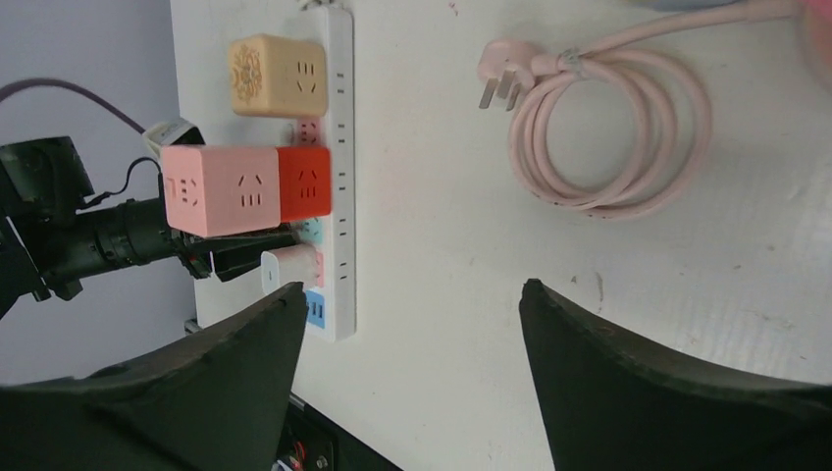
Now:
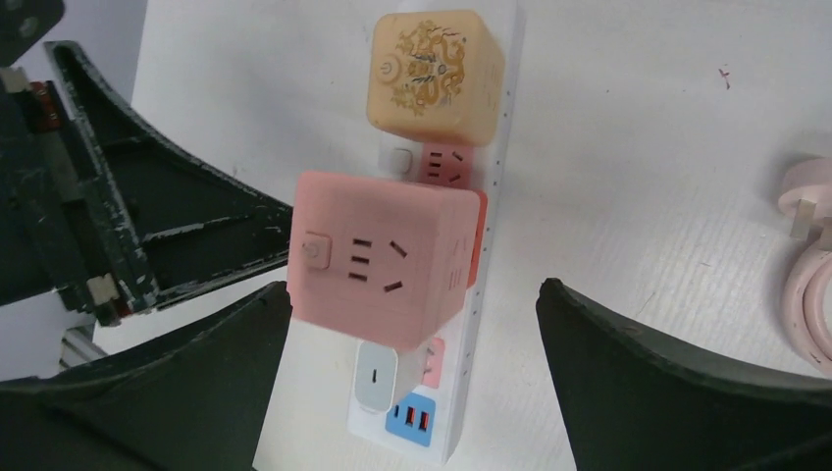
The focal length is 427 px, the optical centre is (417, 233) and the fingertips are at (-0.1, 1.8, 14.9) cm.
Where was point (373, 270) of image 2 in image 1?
[188, 195]
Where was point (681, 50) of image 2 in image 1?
out of view
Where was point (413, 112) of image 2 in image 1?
[246, 103]
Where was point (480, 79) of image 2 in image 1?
[277, 76]
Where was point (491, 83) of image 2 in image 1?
[298, 75]
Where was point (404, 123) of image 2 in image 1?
[245, 110]
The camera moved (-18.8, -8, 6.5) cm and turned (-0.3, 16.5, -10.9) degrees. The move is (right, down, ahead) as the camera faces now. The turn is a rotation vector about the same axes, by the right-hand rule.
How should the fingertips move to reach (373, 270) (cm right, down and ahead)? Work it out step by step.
Same point in image 1: (188, 195)
Lens distortion: small
Corrected for the turn = (188, 195) rotated by (0.3, -16.5, 10.9) degrees = (11, 117)
Disparity in x = 11 - 373 = -362 px
Pixels from centre = 11 - 417 = -406 px
Depth = (focal length · move right - pixels from centre · move ahead) / disparity = (427 · (-18.8) - (-406) · 6.5) / (-362) = (-8027.6 - (-2639)) / (-362) = -5388.6 / (-362) = 14.9 cm
Right of the camera = (x - centre x) · depth / focal length = (373 - 417) · 14.9 / 427 = -1.5 cm
Down from the camera = (y - centre y) · depth / focal length = (270 - 233) · 14.9 / 427 = 1.3 cm
From the fingertips = (right, down, depth) - fingertips = (-1.5, 1.3, 14.9) - (-0.1, 1.8, 14.9) = (-1.4, -0.5, 0.0) cm
Would closing now pinch that exact spot? yes
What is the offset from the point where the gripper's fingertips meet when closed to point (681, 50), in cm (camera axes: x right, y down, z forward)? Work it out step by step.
Same point in image 1: out of view, so can't triangulate
Depth by eye ≈ 22.7 cm
Right of the camera = (x - centre x) · depth / focal length = (681 - 417) · 22.7 / 427 = 14.0 cm
Down from the camera = (y - centre y) · depth / focal length = (50 - 233) · 22.7 / 427 = -9.7 cm
From the fingertips = (right, down, depth) - fingertips = (14.0, -9.7, 22.7) - (-0.1, 1.8, 14.9) = (14.1, -11.5, 7.8) cm
Would closing now pinch that exact spot? no
